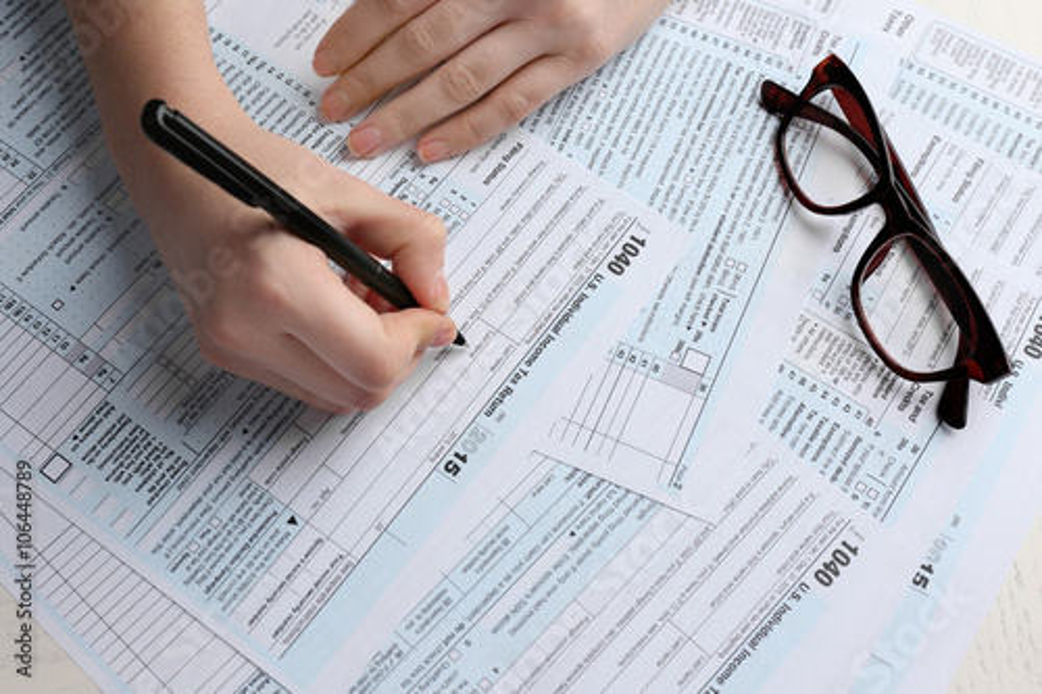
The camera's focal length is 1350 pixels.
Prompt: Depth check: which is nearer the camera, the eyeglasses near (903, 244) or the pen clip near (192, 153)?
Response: The pen clip

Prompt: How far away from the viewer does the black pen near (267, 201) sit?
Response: 0.437 m

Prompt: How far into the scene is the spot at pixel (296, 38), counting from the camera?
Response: 0.579 m

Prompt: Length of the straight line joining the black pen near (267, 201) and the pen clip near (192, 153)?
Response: 0.031 m

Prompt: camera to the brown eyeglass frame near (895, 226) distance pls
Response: 0.538 m

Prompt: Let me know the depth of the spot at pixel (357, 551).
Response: 0.501 m

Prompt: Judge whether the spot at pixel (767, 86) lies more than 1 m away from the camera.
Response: Nope

